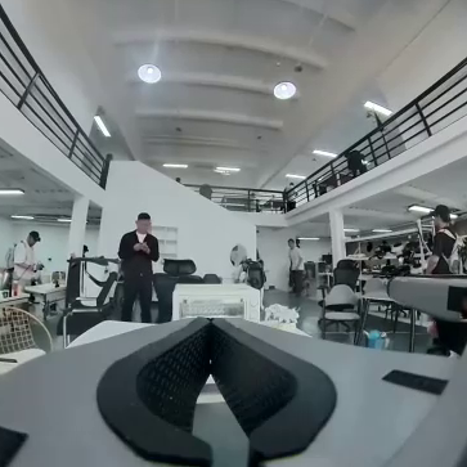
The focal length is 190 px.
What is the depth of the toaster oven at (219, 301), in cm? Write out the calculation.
Physical size ~ 43.8 cm
Edges: (172, 300), (260, 303)
Size in pixels = sqrt((260 - 172)**2 + (303 - 300)**2) = 88 px
Distance = focal length * physical size / size in pixels = 190 * 43.8 / 88 = 94.6 cm
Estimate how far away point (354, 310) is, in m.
2.58
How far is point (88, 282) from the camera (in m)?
3.14
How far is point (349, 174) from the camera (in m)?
4.56
